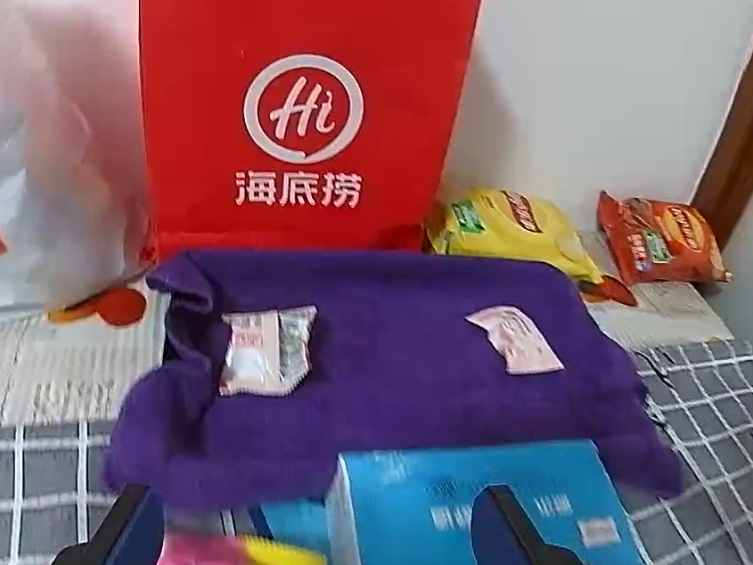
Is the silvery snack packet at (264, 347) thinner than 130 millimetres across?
Yes
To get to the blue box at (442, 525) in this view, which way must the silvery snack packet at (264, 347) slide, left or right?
Right
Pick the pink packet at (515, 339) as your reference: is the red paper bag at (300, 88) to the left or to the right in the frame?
Left
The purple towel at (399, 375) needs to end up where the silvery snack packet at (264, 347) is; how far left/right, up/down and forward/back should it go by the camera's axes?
Left 95 millimetres / up 20 millimetres / back 21 millimetres
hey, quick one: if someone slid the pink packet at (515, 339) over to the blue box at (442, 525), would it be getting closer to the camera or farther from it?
Closer
